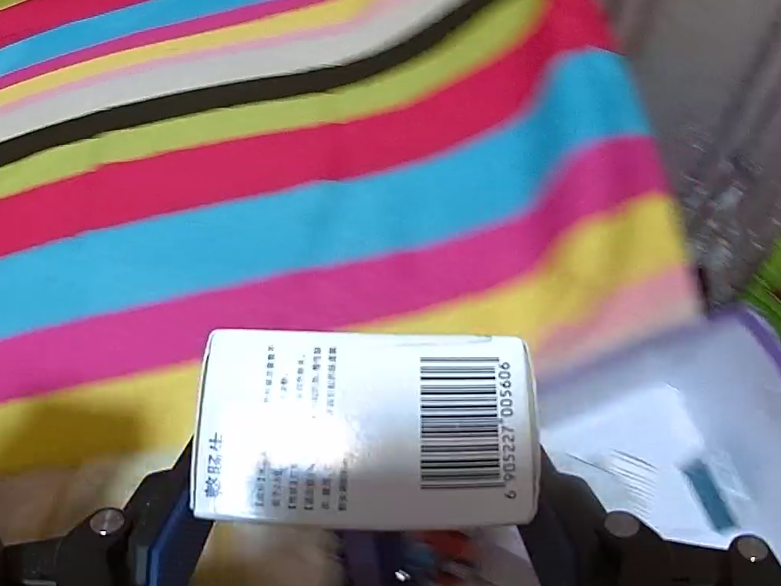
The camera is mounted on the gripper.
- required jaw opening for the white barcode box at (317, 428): 38 mm
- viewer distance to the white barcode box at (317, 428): 89 mm
